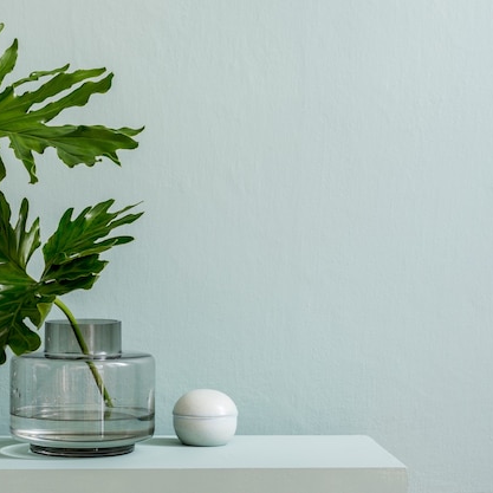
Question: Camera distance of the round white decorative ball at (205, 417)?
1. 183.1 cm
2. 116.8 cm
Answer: 1.

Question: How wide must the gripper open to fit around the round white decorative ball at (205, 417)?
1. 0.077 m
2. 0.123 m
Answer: 1.

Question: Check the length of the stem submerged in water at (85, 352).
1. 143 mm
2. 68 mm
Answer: 1.

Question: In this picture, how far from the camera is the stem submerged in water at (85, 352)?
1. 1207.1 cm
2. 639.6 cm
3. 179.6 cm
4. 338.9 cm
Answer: 3.

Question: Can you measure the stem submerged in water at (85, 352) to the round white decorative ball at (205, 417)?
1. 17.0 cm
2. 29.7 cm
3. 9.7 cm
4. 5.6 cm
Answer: 1.

